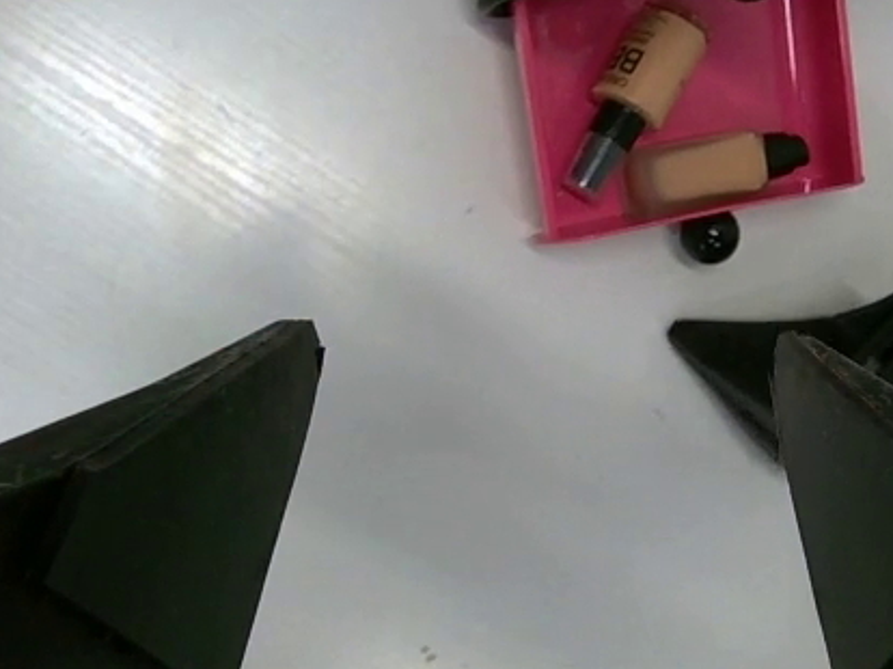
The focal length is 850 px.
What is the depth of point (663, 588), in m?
0.441
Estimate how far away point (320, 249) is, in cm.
38.1
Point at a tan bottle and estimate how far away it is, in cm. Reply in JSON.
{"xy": [725, 167], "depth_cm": 40.5}
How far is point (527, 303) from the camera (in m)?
0.414
